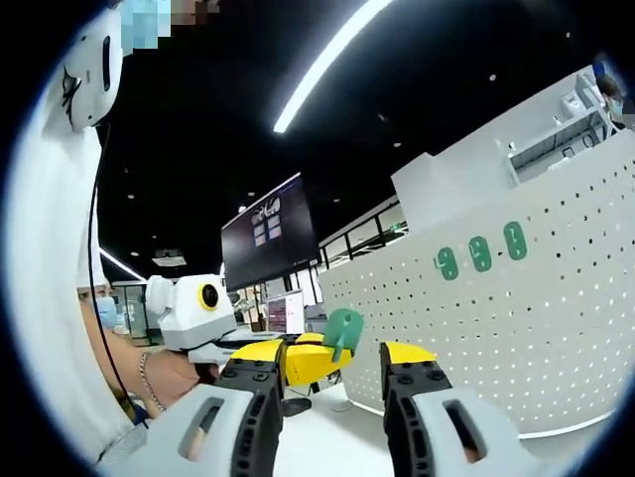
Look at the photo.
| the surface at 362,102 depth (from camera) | 194.2 centimeters. |
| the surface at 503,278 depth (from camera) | 18.8 centimeters. |
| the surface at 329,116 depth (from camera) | 209.1 centimeters. |
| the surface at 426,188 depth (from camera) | 269.4 centimeters. |
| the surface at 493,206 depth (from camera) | 19.6 centimeters. |
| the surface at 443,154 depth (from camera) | 246.2 centimeters. |
